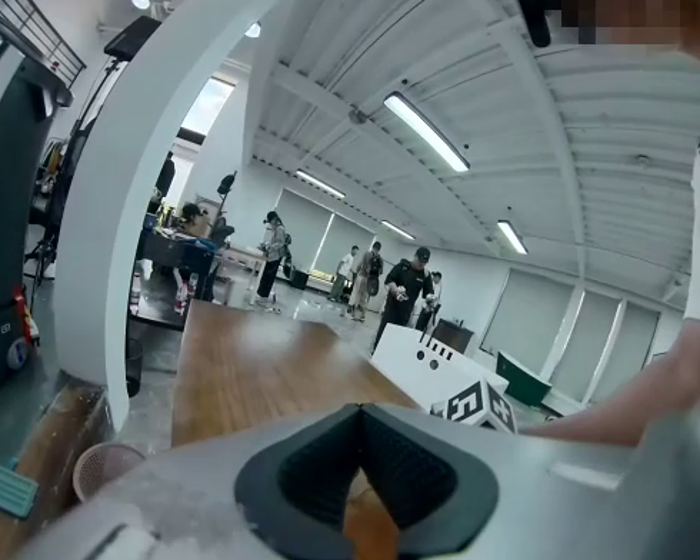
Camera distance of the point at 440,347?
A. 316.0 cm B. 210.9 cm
B
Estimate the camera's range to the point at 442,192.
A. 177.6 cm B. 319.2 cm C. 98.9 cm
B
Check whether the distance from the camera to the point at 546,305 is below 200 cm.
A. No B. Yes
A
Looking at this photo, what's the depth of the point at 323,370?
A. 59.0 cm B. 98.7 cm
A
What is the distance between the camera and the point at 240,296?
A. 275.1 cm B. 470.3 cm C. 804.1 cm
A
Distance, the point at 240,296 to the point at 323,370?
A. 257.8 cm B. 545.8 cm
A
